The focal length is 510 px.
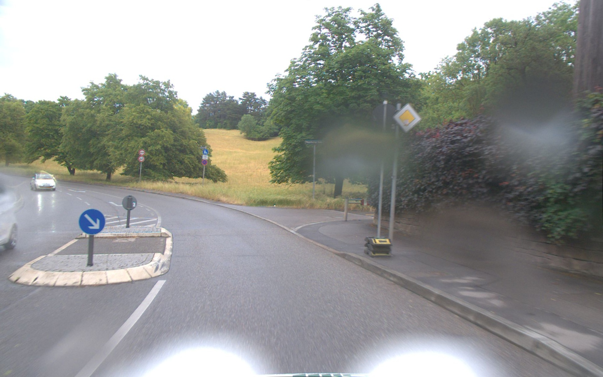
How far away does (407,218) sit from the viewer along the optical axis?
48.3 ft

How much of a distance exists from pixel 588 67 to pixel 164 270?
46.5 feet

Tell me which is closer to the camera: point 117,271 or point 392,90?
point 117,271

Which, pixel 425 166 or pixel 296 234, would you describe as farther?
pixel 296 234

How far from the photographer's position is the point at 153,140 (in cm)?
5473

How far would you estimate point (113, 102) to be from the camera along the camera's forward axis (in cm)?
6209

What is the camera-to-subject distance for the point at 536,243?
30.2 ft

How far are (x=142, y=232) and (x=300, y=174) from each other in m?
20.9

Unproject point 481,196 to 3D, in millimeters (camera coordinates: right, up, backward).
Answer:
(3671, -222, -10621)

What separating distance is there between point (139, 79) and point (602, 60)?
52.1 meters

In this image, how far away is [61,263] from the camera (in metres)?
8.35

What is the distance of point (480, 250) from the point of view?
1084 centimetres

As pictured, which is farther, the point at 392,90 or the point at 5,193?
the point at 392,90

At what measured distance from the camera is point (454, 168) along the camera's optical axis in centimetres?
1163

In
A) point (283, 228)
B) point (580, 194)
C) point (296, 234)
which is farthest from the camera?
point (283, 228)

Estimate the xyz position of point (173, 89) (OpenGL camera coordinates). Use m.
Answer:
(-15.88, 10.88, -60.52)

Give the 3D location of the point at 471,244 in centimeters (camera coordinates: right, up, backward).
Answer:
(367, -125, -1127)

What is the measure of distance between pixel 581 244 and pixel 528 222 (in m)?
0.97

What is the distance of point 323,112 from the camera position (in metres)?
32.0

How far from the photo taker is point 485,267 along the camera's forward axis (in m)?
8.67

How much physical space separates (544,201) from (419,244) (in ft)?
14.3

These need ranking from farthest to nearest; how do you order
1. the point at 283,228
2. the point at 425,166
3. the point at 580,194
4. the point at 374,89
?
the point at 374,89, the point at 283,228, the point at 425,166, the point at 580,194

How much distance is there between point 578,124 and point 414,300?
13.0 ft
